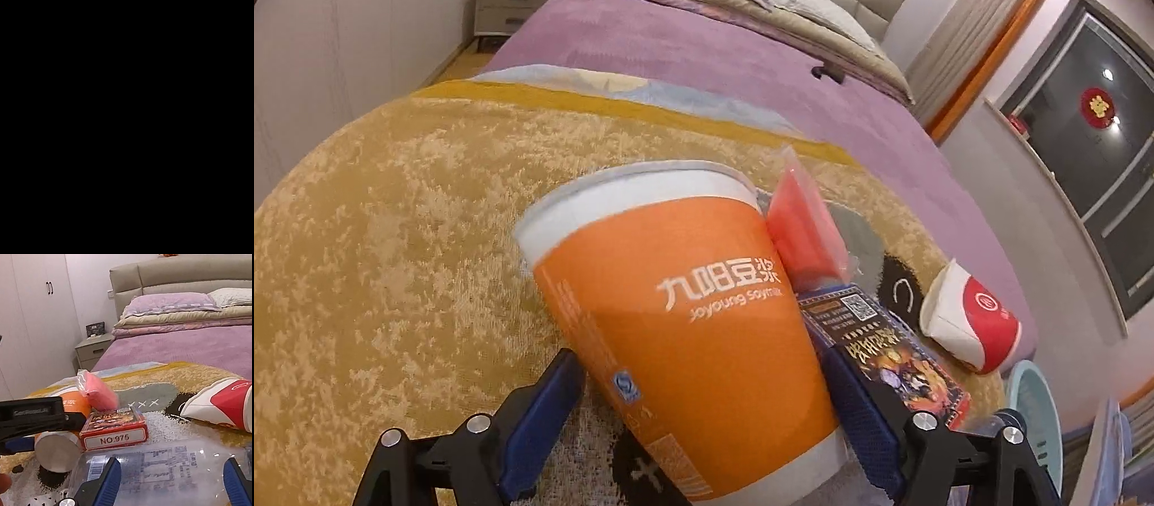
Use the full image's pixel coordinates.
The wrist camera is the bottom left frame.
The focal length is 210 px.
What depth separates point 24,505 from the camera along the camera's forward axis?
7.14 inches

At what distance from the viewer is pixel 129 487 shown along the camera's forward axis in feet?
0.427

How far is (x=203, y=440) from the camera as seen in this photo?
19.4 centimetres

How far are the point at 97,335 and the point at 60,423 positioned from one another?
2.260m

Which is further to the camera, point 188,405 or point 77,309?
point 77,309

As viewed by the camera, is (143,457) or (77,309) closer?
(143,457)

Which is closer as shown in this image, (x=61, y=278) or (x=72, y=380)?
(x=72, y=380)

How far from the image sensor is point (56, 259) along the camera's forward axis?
6.283 feet

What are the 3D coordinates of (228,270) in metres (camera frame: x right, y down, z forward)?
(0.905, -1.108, 1.705)

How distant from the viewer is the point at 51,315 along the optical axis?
1.869 m

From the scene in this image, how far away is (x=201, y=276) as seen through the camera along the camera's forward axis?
178.6 cm

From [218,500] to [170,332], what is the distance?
1383mm

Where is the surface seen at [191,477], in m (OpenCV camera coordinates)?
(0.041, 0.063, 0.122)

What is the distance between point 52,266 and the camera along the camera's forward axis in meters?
1.840

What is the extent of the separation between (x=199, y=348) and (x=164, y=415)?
855 mm

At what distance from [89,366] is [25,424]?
2088mm

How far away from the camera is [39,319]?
1.682 meters
